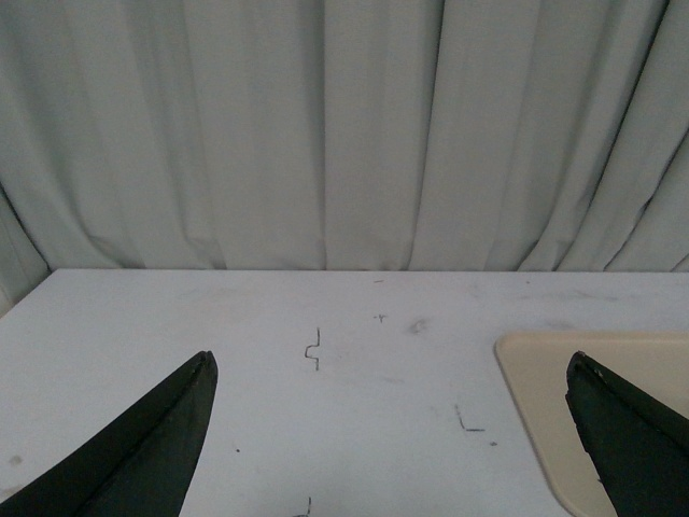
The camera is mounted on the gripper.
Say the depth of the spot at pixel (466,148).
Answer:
I'd say 49.7 cm.
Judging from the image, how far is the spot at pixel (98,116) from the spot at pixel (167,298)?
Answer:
Just about 23.4 cm.
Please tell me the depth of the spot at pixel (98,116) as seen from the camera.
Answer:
That's 47.2 cm.
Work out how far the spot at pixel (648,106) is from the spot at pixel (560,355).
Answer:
Around 29.1 cm, point to point.
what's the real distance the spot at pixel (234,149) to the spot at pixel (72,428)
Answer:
Roughly 32.7 cm.
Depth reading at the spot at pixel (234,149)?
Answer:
49.7 cm or so.
